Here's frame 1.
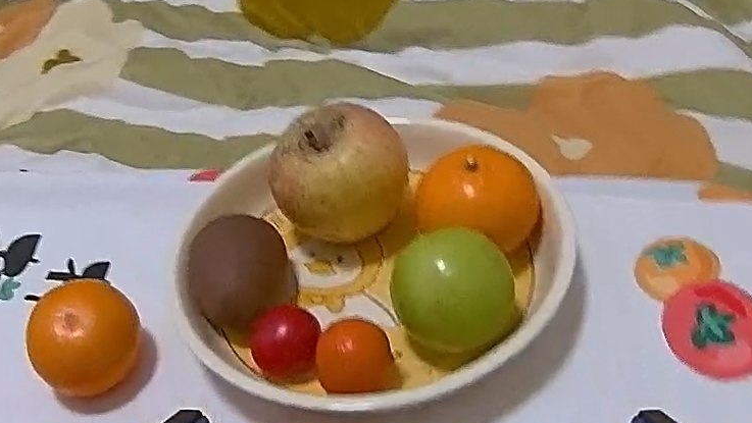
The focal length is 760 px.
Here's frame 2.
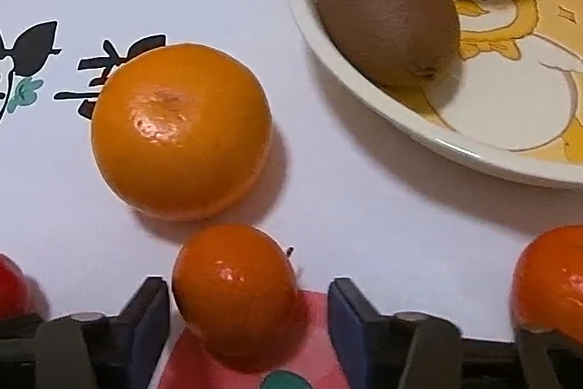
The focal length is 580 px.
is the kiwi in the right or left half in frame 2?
Right
